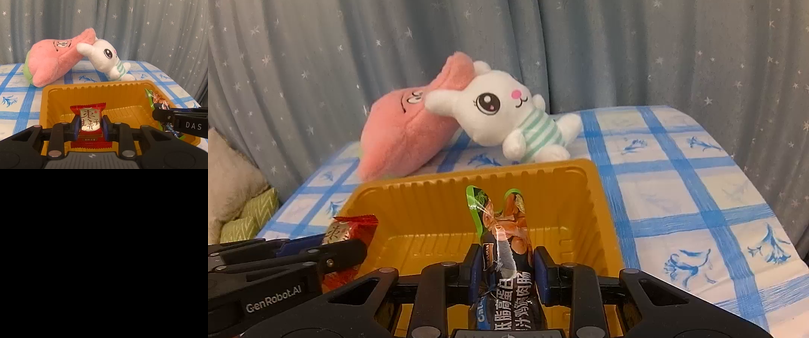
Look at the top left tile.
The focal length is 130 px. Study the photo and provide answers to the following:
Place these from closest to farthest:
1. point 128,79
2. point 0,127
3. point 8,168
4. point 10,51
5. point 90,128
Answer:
1. point 8,168
2. point 90,128
3. point 0,127
4. point 128,79
5. point 10,51

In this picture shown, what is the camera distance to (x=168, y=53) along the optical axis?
0.705 metres

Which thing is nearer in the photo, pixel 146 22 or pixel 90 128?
pixel 90 128

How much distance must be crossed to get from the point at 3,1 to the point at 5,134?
535 mm

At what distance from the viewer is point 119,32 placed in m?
0.555

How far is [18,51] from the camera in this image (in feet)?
1.567

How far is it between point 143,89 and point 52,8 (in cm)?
52.3

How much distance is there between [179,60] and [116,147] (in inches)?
36.25

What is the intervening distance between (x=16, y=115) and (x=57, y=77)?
149 mm

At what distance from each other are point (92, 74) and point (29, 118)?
0.270 meters

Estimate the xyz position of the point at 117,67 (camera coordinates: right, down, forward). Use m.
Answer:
(0.038, -0.048, 0.358)

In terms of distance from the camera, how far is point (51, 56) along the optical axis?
304mm

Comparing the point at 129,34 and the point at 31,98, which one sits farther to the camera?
the point at 129,34

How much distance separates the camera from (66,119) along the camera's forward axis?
0.252m

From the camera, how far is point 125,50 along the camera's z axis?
59.0 cm

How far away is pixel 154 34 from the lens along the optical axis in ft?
2.113

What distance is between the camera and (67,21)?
488 mm

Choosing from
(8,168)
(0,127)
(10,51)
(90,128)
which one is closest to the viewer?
(8,168)

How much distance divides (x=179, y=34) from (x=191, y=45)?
25.6cm

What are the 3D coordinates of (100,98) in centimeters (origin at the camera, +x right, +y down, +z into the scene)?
(-0.8, 3.2, 27.8)

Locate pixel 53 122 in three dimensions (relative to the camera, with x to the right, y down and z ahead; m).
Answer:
(-0.088, 0.068, 0.204)

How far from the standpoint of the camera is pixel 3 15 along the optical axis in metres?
0.350

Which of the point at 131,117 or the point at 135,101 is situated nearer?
the point at 131,117
